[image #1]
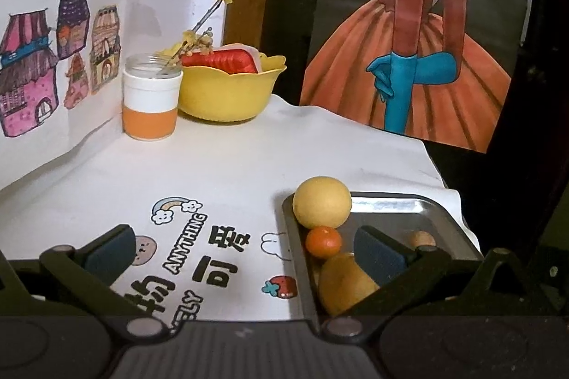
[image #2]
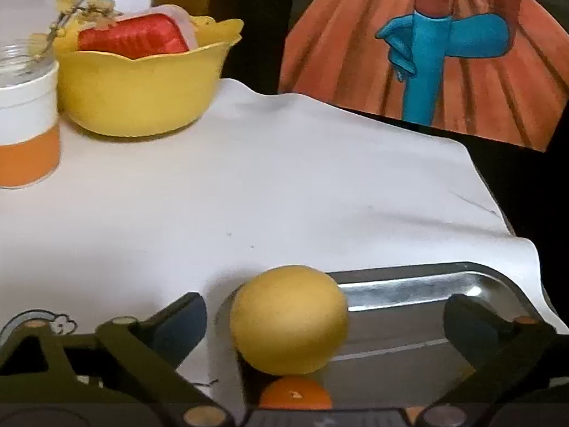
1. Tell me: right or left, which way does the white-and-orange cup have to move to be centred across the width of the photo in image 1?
right
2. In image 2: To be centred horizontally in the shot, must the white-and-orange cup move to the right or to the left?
right
